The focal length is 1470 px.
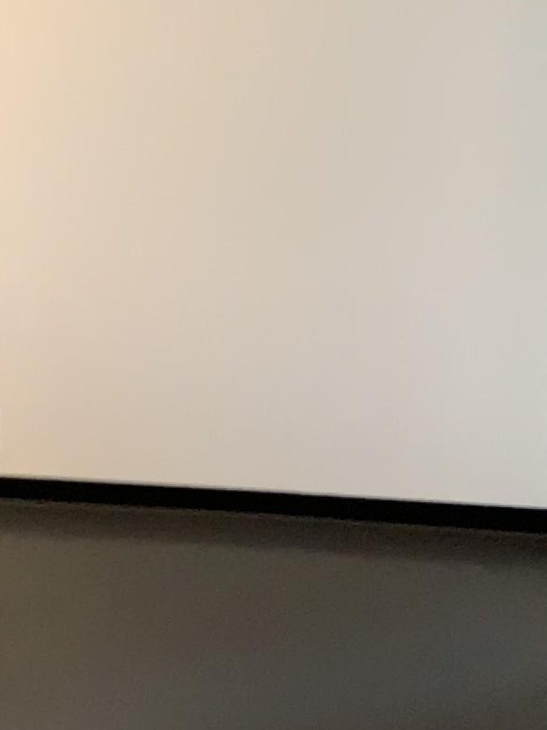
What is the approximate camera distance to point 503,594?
3320mm

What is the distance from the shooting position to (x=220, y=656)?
3.03 meters

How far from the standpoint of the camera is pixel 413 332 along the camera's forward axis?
3.44m

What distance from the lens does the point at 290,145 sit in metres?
3.31

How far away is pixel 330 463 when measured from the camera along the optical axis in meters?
3.57

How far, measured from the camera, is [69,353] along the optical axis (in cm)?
350

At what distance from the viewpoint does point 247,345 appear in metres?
3.47

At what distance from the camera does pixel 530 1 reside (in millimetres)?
3193
